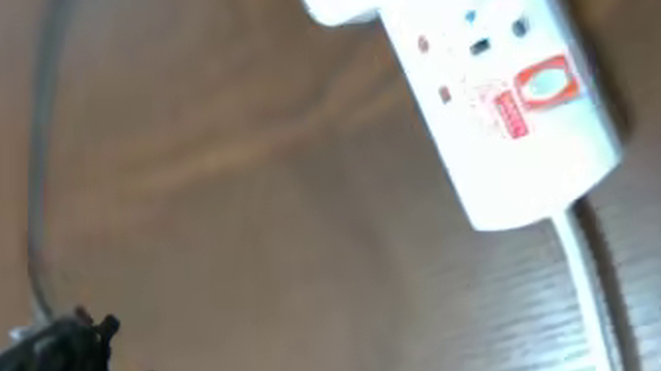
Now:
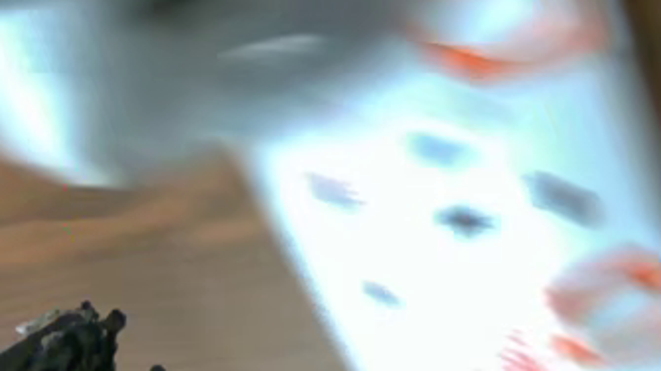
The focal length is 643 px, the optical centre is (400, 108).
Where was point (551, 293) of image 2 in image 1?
[517, 79]
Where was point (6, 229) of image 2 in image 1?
[246, 148]
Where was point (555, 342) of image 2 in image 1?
[523, 105]
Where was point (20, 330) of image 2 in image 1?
[241, 220]
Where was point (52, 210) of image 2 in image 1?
[275, 128]
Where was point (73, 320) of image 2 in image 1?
on the gripper
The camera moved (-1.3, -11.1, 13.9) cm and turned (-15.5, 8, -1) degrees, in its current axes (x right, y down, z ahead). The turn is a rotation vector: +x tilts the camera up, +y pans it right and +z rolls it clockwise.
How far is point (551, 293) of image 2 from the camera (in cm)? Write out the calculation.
Match in image 1: (517, 79)
Lens distortion: small
Without the rotation = (517, 79) rotated by (15.5, -8, 1) degrees = (431, -99)
Shift in y = -99 - 293 = -392 px
Pixels from centre = -99 - 108 = -207 px
Depth = (focal length * move down - pixels from centre * move ahead) / shift = (643 * (-11.1) - (-207) * 13.9) / (-392) = (-7137.3 - (-2877.3)) / (-392) = -4260 / (-392) = 10.9 cm
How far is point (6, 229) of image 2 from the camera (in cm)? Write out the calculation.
Match in image 1: (246, 148)
Lens distortion: small
Without the rotation = (246, 148) rotated by (15.5, -8, 1) degrees = (143, -34)
Shift in y = -34 - 229 = -263 px
Pixels from centre = -34 - 108 = -142 px
Depth = (focal length * move down - pixels from centre * move ahead) / shift = (643 * (-11.1) - (-142) * 13.9) / (-263) = (-7137.3 - (-1973.8)) / (-263) = -5163.5 / (-263) = 19.6 cm
